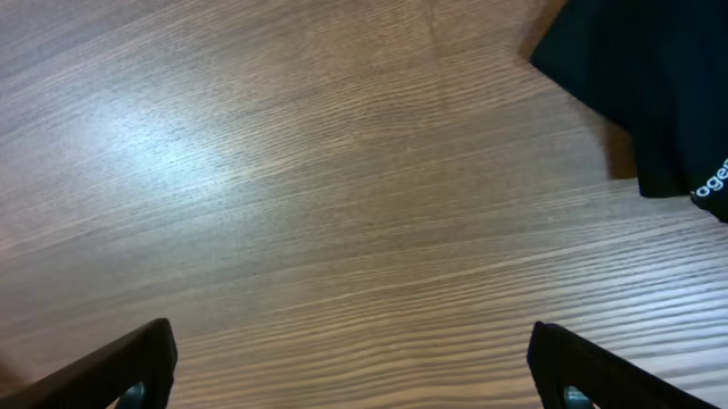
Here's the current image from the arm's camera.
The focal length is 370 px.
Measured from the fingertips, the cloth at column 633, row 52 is 24.1 cm away.
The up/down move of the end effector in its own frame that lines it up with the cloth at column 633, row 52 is 6.3 cm up.
